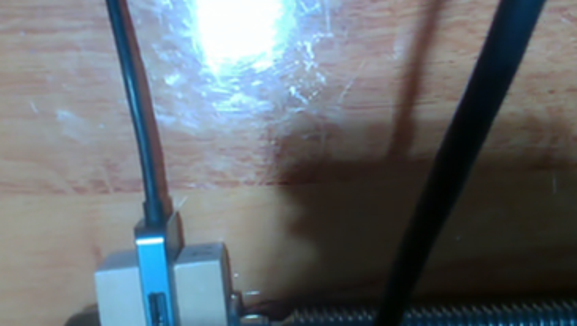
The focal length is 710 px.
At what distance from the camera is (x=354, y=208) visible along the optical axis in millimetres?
235

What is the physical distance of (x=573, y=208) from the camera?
0.782 ft

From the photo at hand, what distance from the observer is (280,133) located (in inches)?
9.11

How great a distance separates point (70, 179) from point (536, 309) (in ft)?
0.500

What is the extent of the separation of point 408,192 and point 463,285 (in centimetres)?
3.7

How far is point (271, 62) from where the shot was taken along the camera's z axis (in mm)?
229

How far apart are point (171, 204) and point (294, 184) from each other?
41mm

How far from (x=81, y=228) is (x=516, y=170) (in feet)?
0.469

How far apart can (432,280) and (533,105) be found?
65mm

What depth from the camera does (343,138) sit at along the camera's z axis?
9.15 inches

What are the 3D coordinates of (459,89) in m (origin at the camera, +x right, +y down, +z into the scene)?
(0.054, -0.023, 0.232)

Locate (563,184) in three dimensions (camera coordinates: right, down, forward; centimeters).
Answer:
(8.8, 0.7, 23.7)

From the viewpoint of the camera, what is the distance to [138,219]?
9.19 inches

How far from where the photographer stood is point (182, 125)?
0.755 ft

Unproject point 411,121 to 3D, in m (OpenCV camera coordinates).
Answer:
(0.039, -0.013, 0.232)

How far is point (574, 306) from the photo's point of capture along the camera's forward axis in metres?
0.224

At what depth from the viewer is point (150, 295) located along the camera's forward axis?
0.206 metres
